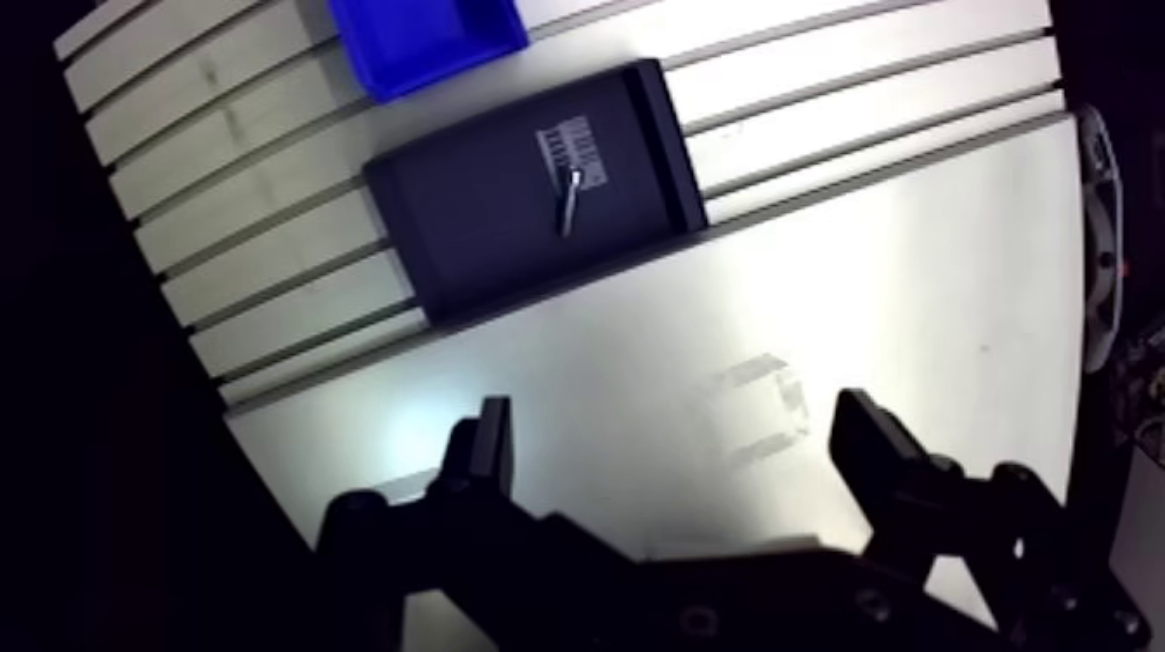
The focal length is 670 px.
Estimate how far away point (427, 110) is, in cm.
43.7
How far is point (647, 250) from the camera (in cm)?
46.7
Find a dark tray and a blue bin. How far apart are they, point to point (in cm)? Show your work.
Dark tray: pixel (463, 186), depth ≈ 45.5 cm
Blue bin: pixel (415, 39), depth ≈ 41.4 cm
Gap in the image plane ≈ 10.3 cm
Depth gap = 45.5 - 41.4 = 4.1 cm
Distance = sqrt(gap in the image plane^2 + depth gap^2) = sqrt(10.3^2 + 4.1^2) = 11.1 cm
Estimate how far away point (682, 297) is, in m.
0.492
